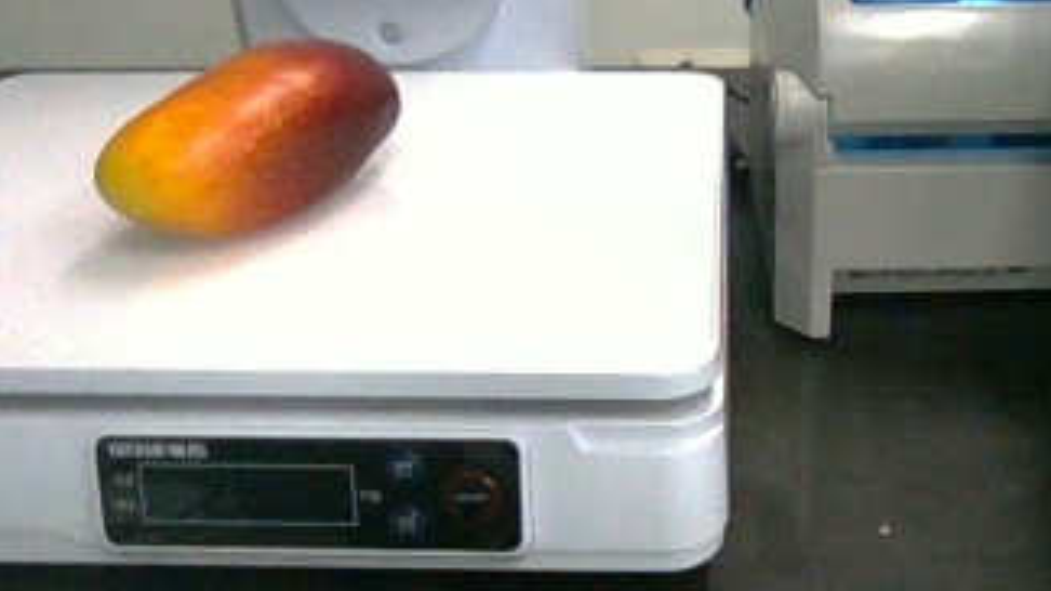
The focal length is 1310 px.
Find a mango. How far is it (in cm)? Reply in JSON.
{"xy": [241, 147], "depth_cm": 44.4}
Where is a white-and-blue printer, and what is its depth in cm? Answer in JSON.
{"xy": [971, 43], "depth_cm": 51.8}
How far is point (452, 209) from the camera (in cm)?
49.0
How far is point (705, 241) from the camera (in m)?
0.47
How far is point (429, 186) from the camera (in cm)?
51.0
